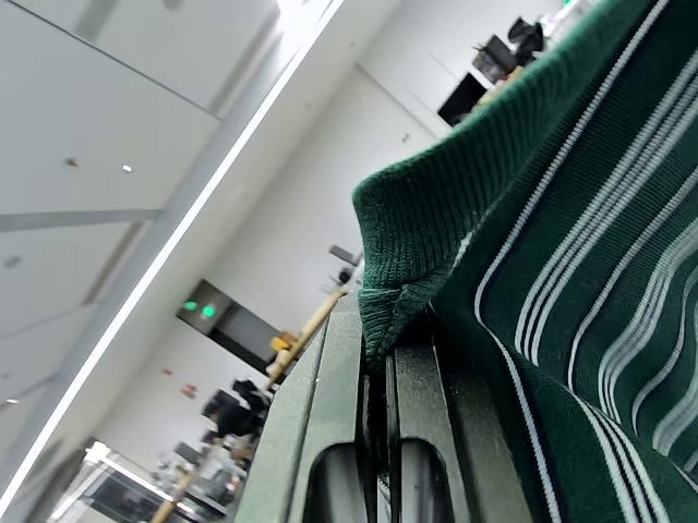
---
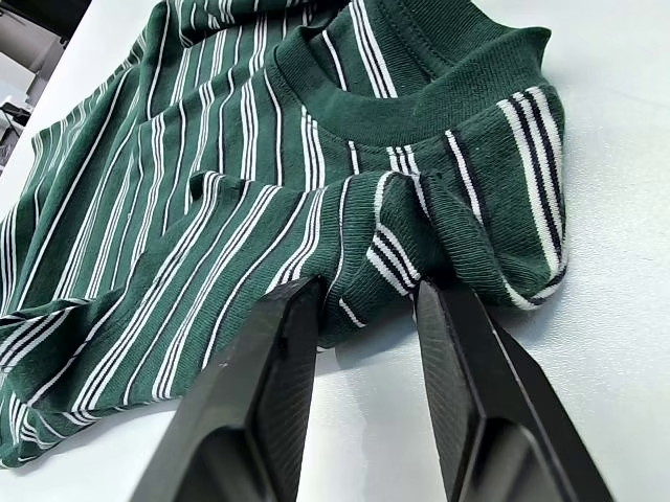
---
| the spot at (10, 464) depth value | 18.8 cm. |
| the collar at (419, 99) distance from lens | 11.7 cm. |
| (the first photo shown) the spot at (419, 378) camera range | 6.1 cm. |
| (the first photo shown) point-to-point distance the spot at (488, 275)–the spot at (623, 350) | 7.3 cm. |
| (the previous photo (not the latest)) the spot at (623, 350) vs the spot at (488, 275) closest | The spot at (488, 275). |
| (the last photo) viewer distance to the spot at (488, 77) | 10.1 cm. |
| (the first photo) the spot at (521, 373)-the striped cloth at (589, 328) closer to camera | The spot at (521, 373). |
